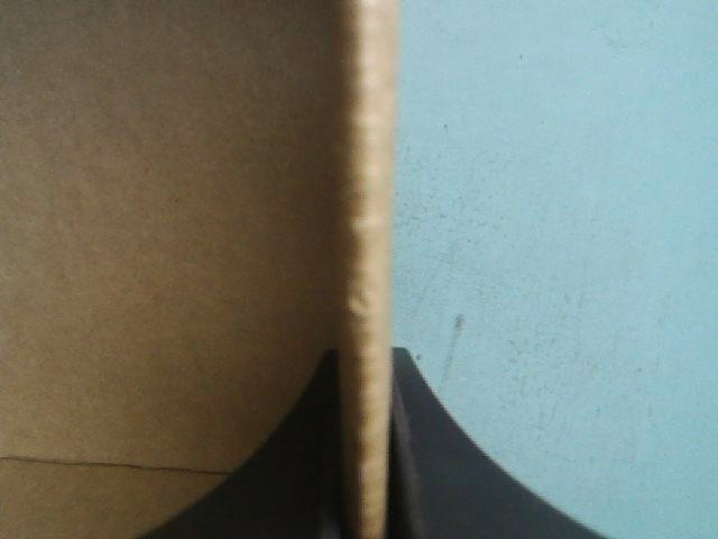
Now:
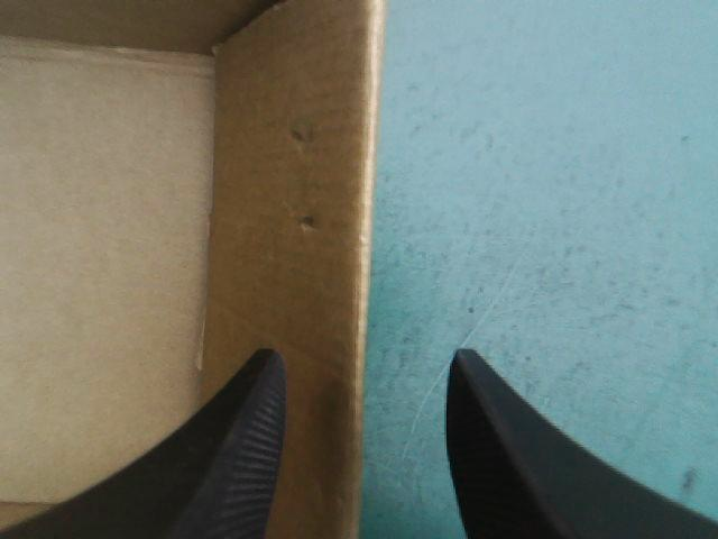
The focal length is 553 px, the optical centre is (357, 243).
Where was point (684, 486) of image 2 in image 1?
[456, 326]
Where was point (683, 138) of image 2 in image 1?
[443, 128]
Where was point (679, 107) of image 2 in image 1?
[440, 111]
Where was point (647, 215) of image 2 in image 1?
[425, 167]
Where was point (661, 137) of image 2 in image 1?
[430, 127]
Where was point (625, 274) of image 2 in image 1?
[413, 199]
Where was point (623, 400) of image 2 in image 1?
[414, 270]
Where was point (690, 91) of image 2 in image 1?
[446, 103]
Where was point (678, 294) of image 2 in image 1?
[445, 211]
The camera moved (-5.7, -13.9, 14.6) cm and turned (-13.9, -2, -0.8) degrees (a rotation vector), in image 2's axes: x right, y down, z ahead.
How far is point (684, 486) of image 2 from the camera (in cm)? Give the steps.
In image 1: (456, 326)
Lens distortion: small
Without the rotation = (456, 326) rotated by (13.9, 2, 0.8) degrees = (475, 193)
Parallax in y = 193 - 486 = -293 px
Pixels from centre = 193 - 243 = -50 px
Depth = (focal length * move down - pixels from centre * move ahead) / parallax = (553 * (-13.9) - (-50) * 14.6) / (-293) = (-7686.7 - (-730)) / (-293) = -6956.7 / (-293) = 23.7 cm
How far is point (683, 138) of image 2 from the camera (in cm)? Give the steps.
In image 1: (443, 128)
Lens distortion: small
Without the rotation = (443, 128) rotated by (13.9, 2, 0.8) degrees = (474, -22)
Parallax in x = 474 - 683 = -209 px
Pixels from centre = 474 - 357 = 117 px
Depth = (focal length * move right - pixels from centre * move ahead) / parallax = (553 * (-5.7) - 117 * 14.6) / (-209) = (-3152.1 - 1708.2) / (-209) = -4860.3 / (-209) = 23.3 cm
